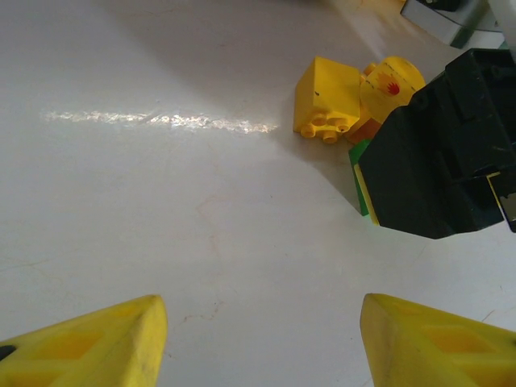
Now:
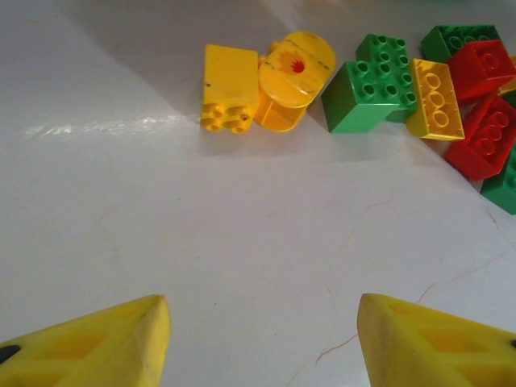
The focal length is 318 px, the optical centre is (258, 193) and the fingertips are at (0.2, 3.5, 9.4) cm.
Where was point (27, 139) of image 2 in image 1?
[138, 120]
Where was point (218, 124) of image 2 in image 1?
[313, 132]
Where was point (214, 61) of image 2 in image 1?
[322, 73]
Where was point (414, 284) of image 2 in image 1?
[477, 308]
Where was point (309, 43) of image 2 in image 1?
[402, 69]
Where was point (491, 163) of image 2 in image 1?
out of view
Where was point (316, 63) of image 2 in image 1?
[409, 88]
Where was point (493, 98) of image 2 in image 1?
out of view
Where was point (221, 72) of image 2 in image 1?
[328, 83]
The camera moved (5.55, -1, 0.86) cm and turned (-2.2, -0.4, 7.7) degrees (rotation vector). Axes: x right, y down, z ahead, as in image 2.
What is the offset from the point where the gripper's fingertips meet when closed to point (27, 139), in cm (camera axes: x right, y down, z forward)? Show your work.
Match in image 1: (138, 120)
Lens distortion: small
Corrected for the turn = (138, 120) rotated by (2.2, 0.4, -7.7) degrees = (130, 124)
Shift in x = 130 - 27 = 103 px
Pixels from centre = 130 - 258 = -128 px
Depth = (focal length * move right - pixels from centre * move ahead) / shift = (318 * 5.55 - (-128) * 0.86) / 103 = (1764.9 - (-110.08)) / 103 = 1874.98 / 103 = 18.2 cm
Right of the camera: about -13.4 cm
Down from the camera: about -3.1 cm
Offset = (right, down, depth) - fingertips = (-13.4, -3.1, 18.2) - (0.2, 3.5, 9.4) = (-13.6, -6.6, 8.8) cm
If I closed now, would that point be between the fingertips? no
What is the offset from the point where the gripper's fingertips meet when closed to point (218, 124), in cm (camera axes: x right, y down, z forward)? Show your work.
Match in image 1: (313, 132)
Lens distortion: small
Corrected for the turn = (313, 132) rotated by (2.2, 0.4, -7.7) degrees = (306, 112)
Shift in x = 306 - 218 = 88 px
Pixels from centre = 306 - 258 = 48 px
Depth = (focal length * move right - pixels from centre * move ahead) / shift = (318 * 5.55 - 48 * 0.86) / 88 = (1764.9 - 41.28) / 88 = 1723.62 / 88 = 19.6 cm
Right of the camera = (x - centre x) * depth / focal length = (218 - 258) * 19.6 / 318 = -2.5 cm
Down from the camera = (y - centre y) * depth / focal length = (124 - 193) * 19.6 / 318 = -4.3 cm
Offset = (right, down, depth) - fingertips = (-2.5, -4.3, 19.6) - (0.2, 3.5, 9.4) = (-2.7, -7.8, 10.2) cm
If I closed now, would that point be between the fingertips? no
